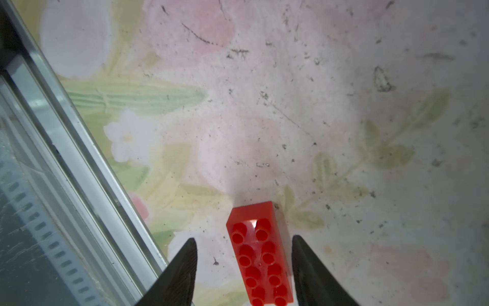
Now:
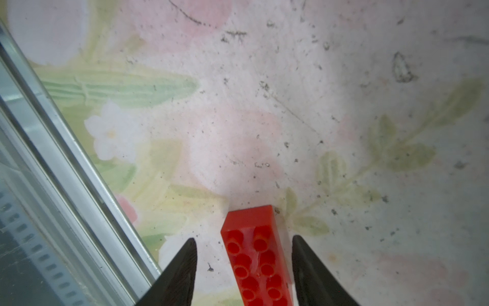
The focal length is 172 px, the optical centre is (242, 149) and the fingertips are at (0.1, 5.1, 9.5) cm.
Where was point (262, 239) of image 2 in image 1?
[263, 230]
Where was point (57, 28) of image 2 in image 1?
[84, 46]
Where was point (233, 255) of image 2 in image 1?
[237, 245]
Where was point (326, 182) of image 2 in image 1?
[319, 180]
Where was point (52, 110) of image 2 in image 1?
[75, 117]
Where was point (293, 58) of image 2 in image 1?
[289, 71]
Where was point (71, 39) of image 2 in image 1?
[95, 56]
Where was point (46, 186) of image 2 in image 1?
[66, 186]
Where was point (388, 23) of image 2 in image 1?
[368, 42]
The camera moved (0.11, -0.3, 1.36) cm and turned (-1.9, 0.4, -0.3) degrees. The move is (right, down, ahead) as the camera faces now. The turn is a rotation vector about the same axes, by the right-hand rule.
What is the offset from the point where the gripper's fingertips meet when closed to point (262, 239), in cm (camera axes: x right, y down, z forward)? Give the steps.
Match in image 1: (263, 230)
Lens distortion: small
With the camera's turn undone = (263, 230) rotated by (1.9, -0.4, 0.3) degrees = (261, 223)
Disparity in y = 223 − 239 = -16 px
Pixels from centre = 223 − 149 = 74 px
Depth = (focal length × move down − pixels from centre × move ahead) / disparity = (172 × (-0.3) − 74 × 1.36) / (-16) = (-51.6 − 100.64) / (-16) = -152.24 / (-16) = 9.5 cm
Right of the camera ≈ 1.1 cm
Down from the camera ≈ 4.7 cm
Offset = (right, down, depth) − fingertips = (1.1, 4.7, 9.5) − (0.1, 5.1, 9.5) = (1.0, -0.4, 0.0) cm
Would closing now pinch that exact spot? yes
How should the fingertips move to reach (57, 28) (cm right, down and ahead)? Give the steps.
Match in image 1: (84, 46)
Lens distortion: small
With the camera's turn undone = (84, 46) rotated by (1.9, -0.4, 0.3) degrees = (79, 37)
Disparity in x = 79 − 57 = 22 px
Pixels from centre = 79 − 242 = -163 px
Depth = (focal length × move right − pixels from centre × move ahead) / disparity = (172 × 0.11 − (-163) × 1.36) / 22 = (18.92 − (-221.68)) / 22 = 240.6 / 22 = 10.9 cm
Right of the camera ≈ -11.8 cm
Down from the camera ≈ -7.2 cm
Offset = (right, down, depth) − fingertips = (-11.8, -7.2, 10.9) − (0.1, 5.1, 9.5) = (-11.9, -12.3, 1.4) cm
Would closing now pinch that exact spot? no
